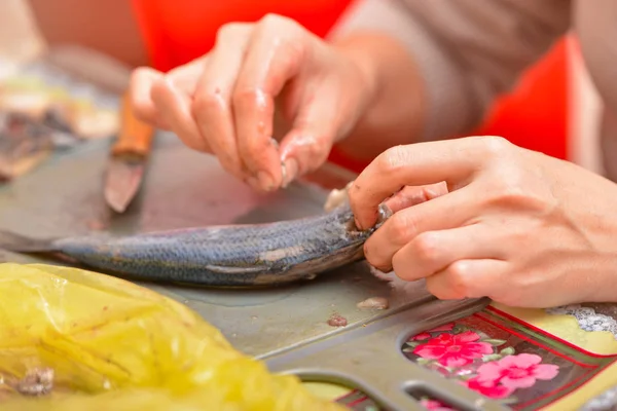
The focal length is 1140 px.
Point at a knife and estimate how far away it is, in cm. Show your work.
Position in the image: (128, 158)
Endpoints: (118, 212), (128, 91)
Size in the image = sqrt((128 - 118)^2 + (212 - 91)^2) = 121 px
Actual size: about 7.5 cm
Depth = focal length * actual size / size in the image = 1140 * 7.5 / 121 = 70.7 cm
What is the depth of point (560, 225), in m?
0.50
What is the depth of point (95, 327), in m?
0.46
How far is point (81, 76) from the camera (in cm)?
93.3
